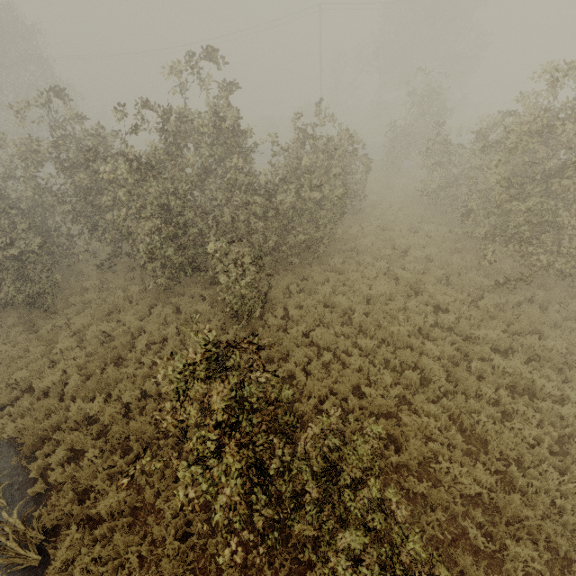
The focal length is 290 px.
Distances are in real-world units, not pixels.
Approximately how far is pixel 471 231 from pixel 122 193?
13.9m

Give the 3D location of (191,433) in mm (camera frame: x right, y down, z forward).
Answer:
(-2386, 3584, 7102)

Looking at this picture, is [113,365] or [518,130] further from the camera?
[113,365]

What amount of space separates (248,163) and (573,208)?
10.5m

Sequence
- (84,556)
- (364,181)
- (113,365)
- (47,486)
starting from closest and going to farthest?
1. (84,556)
2. (47,486)
3. (113,365)
4. (364,181)

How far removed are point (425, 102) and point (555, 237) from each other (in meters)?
15.6

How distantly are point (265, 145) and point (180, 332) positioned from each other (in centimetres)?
3086

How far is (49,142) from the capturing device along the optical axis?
10.4m

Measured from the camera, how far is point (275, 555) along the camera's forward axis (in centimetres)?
536

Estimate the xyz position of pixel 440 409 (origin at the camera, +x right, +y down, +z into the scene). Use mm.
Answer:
(3621, 2895, 6836)

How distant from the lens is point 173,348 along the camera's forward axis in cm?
934

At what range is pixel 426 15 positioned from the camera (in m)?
28.0

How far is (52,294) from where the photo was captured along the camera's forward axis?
11.5 meters

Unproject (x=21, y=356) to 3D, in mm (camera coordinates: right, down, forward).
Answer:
(-9287, 2396, 10023)

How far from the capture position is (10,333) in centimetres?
1084

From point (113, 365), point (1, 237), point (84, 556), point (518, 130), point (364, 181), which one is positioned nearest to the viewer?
point (84, 556)

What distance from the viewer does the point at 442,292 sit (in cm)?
1023

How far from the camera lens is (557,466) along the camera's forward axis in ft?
19.7

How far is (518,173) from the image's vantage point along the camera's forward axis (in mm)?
10055

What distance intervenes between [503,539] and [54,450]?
9.97m

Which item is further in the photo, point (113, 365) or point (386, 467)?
point (113, 365)

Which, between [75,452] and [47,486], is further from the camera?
[75,452]

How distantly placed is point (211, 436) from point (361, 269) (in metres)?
9.93
